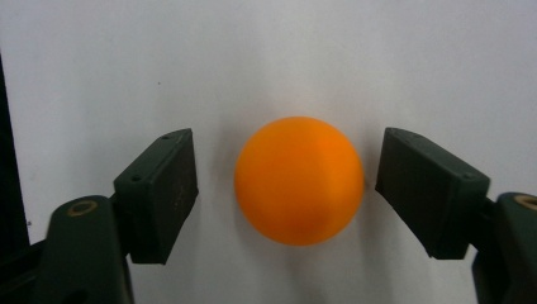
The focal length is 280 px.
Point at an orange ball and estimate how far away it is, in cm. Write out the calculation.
Pixel: (295, 199)
Edges: (234, 181), (362, 181)
Apparent span = 362 − 234 = 128 px
True span ≈ 3.9 cm
Depth = focal length × true span / apparent span = 280 × 3.9 / 128 = 8.5 cm
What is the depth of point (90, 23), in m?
0.119
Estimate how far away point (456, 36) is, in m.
0.107
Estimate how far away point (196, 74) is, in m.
0.115
